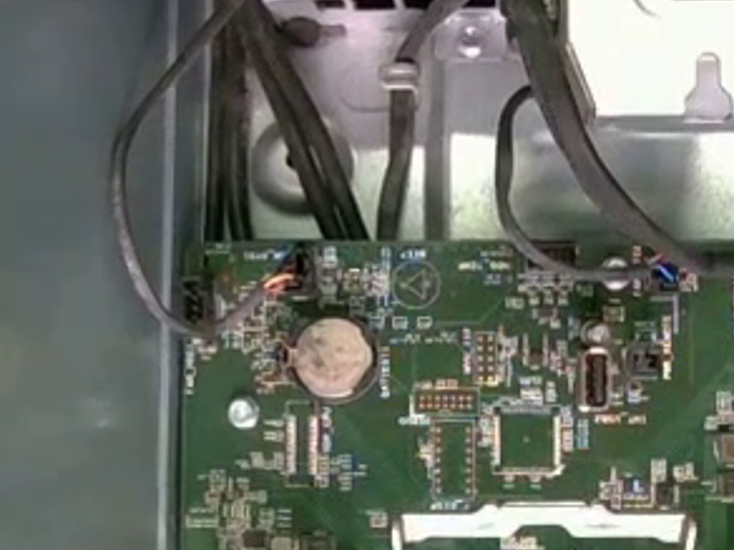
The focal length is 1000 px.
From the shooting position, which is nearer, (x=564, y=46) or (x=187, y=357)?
(x=564, y=46)

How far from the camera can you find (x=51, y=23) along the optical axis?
201mm

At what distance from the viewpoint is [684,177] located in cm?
26.2

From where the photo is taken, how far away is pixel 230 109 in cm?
28.1

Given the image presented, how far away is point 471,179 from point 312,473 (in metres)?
0.09

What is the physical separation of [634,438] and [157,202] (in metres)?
0.13

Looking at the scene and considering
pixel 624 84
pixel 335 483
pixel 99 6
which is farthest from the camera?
pixel 335 483

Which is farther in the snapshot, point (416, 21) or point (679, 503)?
point (416, 21)

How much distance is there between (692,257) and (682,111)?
0.204 feet

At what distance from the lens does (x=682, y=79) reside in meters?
0.17

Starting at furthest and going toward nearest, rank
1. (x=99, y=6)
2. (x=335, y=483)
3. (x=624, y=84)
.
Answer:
(x=335, y=483) → (x=99, y=6) → (x=624, y=84)

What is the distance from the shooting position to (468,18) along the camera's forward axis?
0.889 ft

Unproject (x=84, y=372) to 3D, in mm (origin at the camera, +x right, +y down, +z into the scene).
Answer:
(-58, 21, 212)

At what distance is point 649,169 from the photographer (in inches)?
10.37

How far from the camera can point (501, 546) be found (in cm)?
24.3

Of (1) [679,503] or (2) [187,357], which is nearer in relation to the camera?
(1) [679,503]

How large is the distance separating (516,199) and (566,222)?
15mm

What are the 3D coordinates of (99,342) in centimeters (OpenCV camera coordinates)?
(-5.7, 1.5, 22.0)

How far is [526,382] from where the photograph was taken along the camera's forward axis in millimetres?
248

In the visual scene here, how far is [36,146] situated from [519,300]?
0.390 ft

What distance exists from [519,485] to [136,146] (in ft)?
0.40

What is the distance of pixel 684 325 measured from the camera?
9.59 inches

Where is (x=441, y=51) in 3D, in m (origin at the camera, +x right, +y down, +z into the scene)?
(0.021, -0.061, 0.274)
